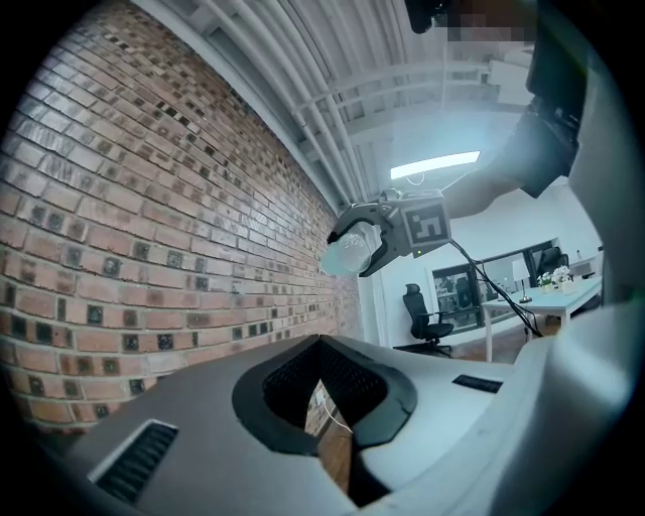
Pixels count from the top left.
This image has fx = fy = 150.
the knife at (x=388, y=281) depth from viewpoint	Knife not found
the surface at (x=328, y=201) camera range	2.0 m
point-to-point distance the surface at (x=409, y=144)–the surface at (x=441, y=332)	2.7 m
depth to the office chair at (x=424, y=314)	1.9 m
